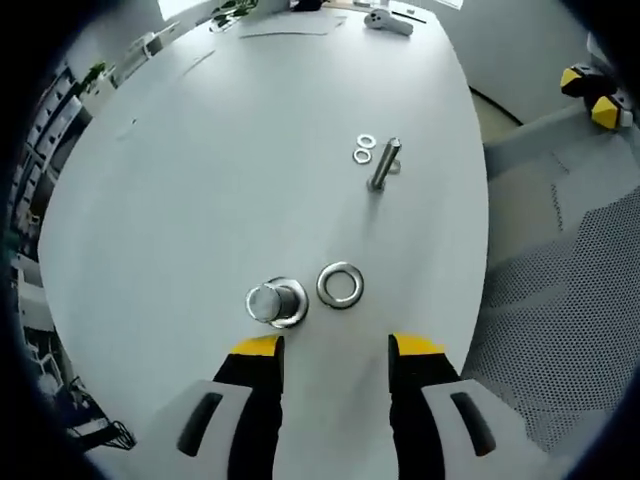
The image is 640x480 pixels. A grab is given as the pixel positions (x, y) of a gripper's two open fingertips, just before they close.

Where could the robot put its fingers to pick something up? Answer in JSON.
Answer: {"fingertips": [[366, 164], [400, 170]]}

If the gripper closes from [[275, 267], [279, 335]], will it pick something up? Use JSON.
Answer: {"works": true}

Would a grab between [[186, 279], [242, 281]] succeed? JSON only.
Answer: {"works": false, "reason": "misses"}

